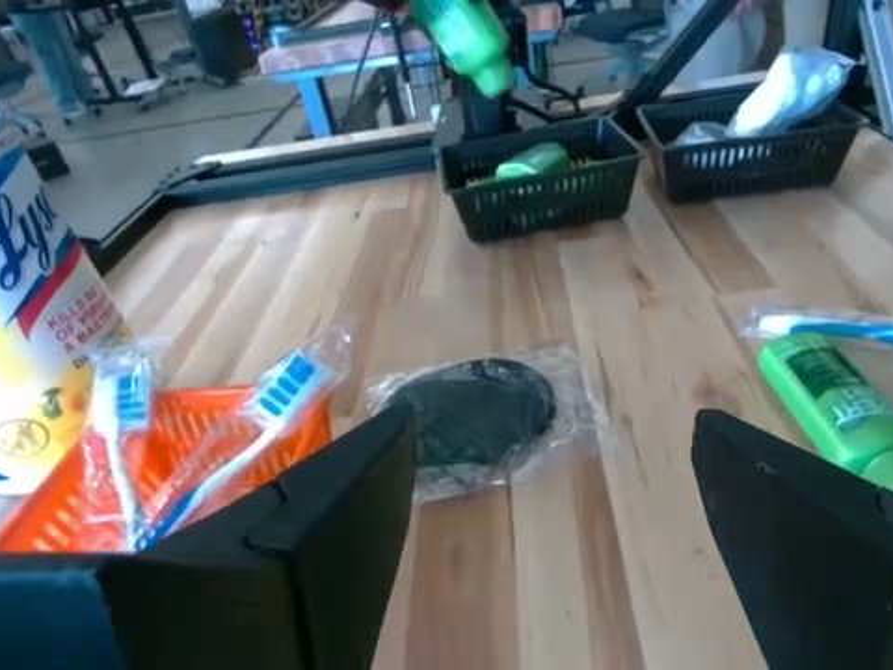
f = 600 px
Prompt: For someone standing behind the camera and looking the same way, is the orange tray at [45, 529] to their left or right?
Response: left

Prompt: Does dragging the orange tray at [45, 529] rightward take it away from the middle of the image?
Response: no

